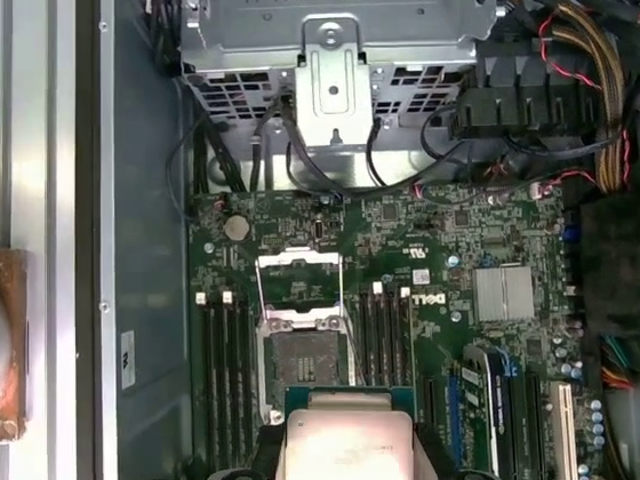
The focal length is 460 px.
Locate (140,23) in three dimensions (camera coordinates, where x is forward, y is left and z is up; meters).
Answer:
(0.281, 0.110, 0.132)

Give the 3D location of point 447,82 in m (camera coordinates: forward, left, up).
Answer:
(0.329, -0.092, 0.113)

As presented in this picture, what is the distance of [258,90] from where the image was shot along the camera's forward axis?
1.086ft

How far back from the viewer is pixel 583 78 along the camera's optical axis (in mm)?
284

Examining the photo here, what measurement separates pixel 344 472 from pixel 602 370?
0.278 meters

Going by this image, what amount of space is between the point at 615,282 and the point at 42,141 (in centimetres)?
46.8

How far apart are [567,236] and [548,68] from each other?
0.443 ft

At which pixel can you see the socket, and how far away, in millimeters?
[301,358], 352 millimeters

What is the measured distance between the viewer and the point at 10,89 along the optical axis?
0.407 meters

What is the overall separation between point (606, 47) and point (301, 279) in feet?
0.838

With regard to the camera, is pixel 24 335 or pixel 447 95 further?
pixel 24 335

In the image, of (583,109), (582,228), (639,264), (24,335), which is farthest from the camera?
(24,335)

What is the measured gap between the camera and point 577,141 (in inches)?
13.57

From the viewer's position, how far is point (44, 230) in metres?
0.391

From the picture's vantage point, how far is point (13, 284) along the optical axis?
375 millimetres

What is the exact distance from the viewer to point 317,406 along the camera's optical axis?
15.2 cm

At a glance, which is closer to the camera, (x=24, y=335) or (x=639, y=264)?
(x=639, y=264)

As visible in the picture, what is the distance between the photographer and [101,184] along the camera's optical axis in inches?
8.58
